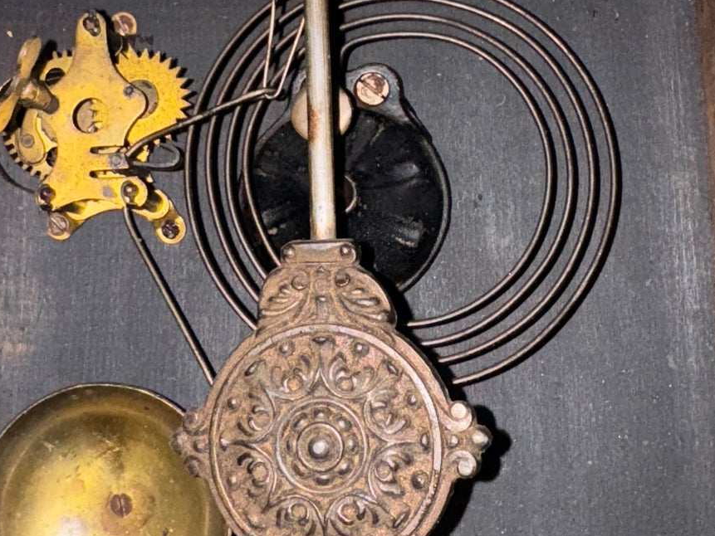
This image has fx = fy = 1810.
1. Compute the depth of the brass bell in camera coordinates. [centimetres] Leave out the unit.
42.2
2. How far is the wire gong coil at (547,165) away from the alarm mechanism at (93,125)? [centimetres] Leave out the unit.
11.1
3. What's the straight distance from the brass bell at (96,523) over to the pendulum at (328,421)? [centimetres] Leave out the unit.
7.5
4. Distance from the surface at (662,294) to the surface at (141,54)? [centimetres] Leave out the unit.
14.2
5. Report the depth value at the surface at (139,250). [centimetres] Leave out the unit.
44.9
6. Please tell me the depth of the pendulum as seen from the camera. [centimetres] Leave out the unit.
38.0
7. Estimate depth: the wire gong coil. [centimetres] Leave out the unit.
44.3
